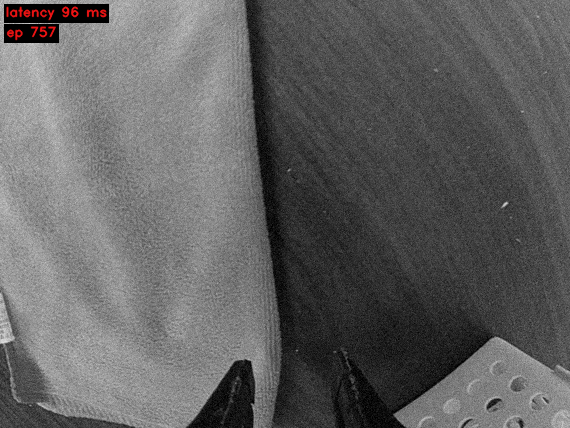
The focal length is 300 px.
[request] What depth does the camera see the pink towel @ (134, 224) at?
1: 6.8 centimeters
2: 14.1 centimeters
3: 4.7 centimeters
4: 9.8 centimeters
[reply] 4
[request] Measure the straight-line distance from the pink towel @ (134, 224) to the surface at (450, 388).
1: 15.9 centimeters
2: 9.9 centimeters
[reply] 1
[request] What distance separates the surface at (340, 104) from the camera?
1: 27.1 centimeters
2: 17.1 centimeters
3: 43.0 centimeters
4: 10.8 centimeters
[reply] 4
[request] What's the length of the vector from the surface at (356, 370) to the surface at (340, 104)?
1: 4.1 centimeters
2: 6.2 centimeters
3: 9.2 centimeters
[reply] 3
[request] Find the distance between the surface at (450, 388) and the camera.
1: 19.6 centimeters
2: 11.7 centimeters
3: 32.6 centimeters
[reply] 2
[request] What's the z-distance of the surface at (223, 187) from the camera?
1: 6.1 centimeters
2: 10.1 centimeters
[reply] 2
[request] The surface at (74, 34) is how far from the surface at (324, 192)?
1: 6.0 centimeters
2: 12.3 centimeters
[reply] 2
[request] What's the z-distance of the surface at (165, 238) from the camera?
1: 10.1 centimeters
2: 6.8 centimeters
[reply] 1
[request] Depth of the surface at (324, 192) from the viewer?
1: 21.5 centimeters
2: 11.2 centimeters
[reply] 2
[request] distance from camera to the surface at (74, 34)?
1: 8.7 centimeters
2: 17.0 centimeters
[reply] 1
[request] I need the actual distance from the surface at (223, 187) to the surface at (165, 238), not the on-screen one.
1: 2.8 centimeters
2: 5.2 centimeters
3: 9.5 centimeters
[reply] 1
